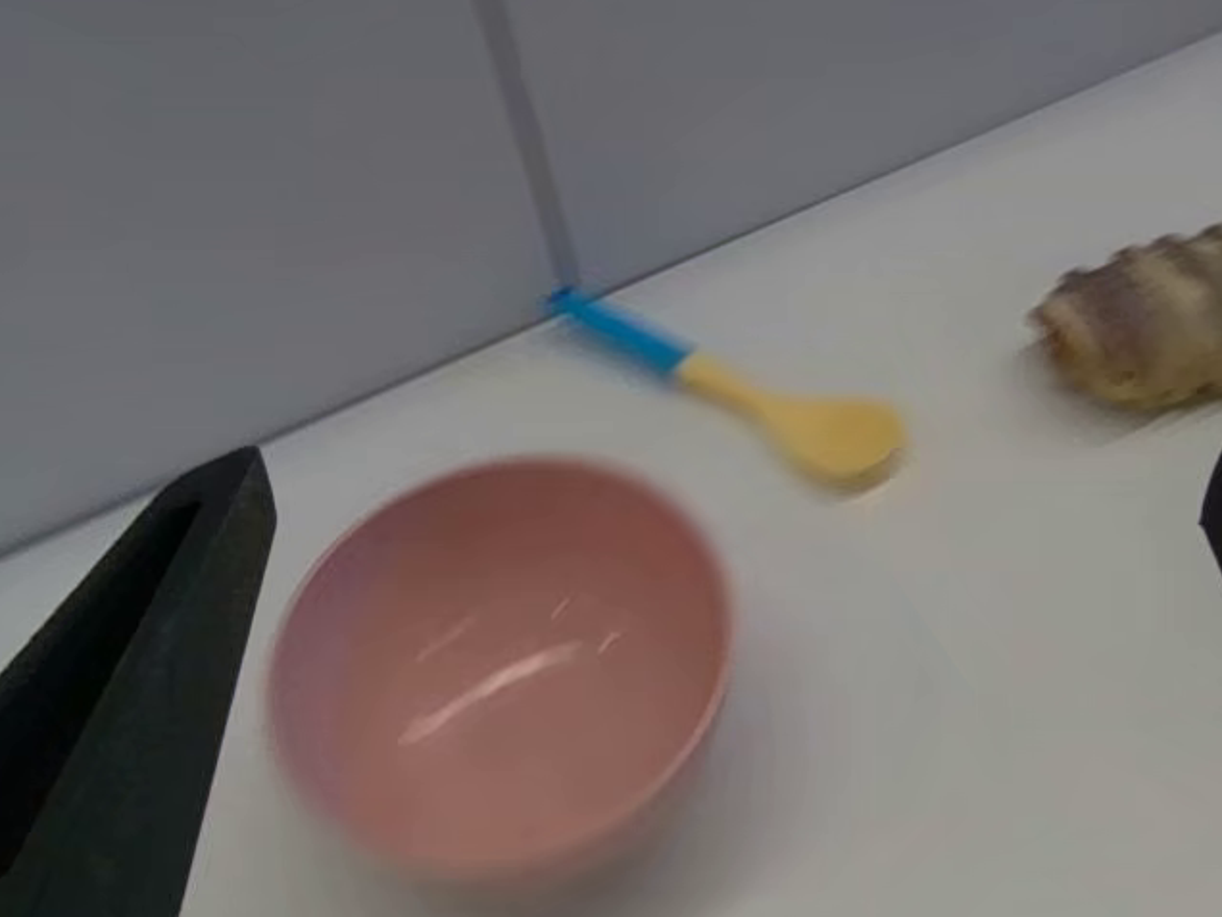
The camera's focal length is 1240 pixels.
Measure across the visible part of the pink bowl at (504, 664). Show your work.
Actual size ≈ 14.7 cm
Opposite edges: (350, 841), (654, 486)
Size in pixels = √((654 - 350)² + (841 - 486)²) = 467 px
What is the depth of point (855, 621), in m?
0.453
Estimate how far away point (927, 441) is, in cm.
49.9
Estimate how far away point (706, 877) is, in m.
0.402
